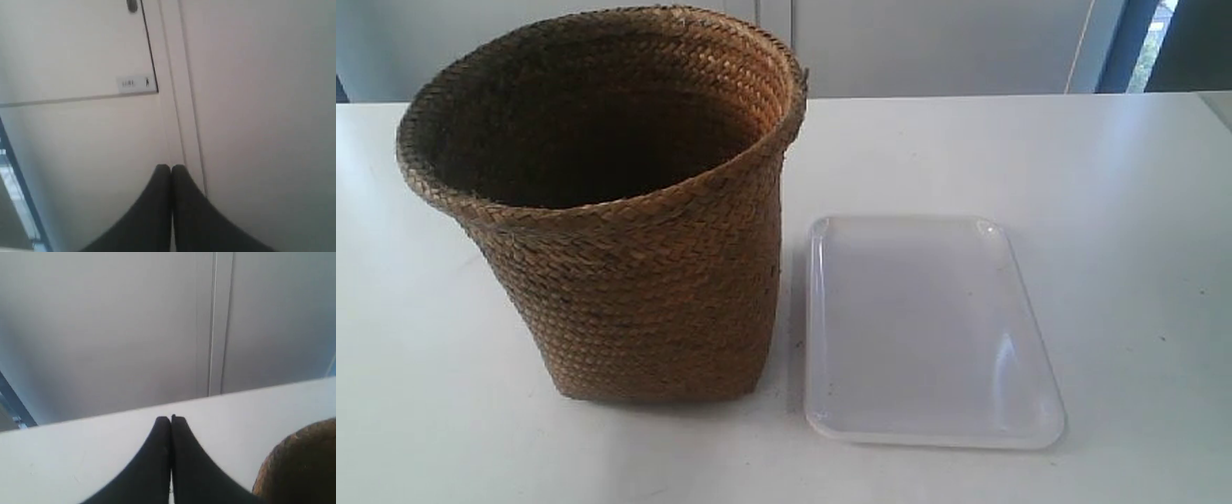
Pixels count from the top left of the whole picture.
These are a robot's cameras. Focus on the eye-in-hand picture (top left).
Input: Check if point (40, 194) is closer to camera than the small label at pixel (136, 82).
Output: No.
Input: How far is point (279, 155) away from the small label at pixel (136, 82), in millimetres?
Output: 532 mm.
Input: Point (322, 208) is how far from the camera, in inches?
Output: 36.2 in.
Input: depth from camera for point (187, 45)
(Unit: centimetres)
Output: 76.8 cm.
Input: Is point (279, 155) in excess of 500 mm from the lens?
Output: Yes.
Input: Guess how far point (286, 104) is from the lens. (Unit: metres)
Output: 0.791 m.
